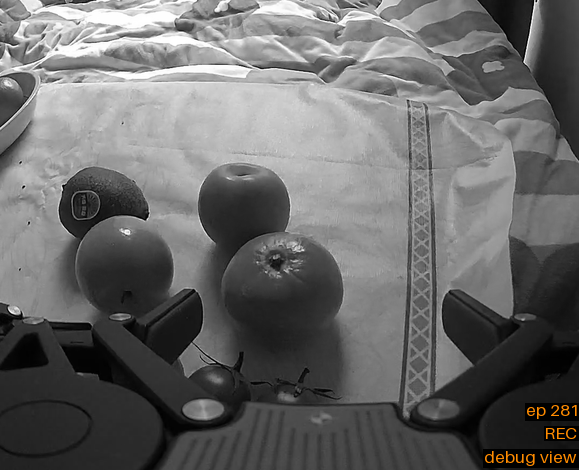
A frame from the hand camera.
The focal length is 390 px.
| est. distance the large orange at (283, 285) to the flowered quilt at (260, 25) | 31.9 inches |
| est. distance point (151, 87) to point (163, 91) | 0.9 inches |
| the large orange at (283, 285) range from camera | 7.1 inches |
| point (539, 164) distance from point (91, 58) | 39.2 inches |
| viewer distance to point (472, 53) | 31.0 inches |
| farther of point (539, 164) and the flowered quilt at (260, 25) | the flowered quilt at (260, 25) |
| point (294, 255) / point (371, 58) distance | 26.9 inches |
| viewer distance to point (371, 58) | 29.2 inches |
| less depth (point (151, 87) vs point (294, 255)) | point (294, 255) |
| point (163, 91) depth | 15.0 inches |
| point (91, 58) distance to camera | 33.4 inches |
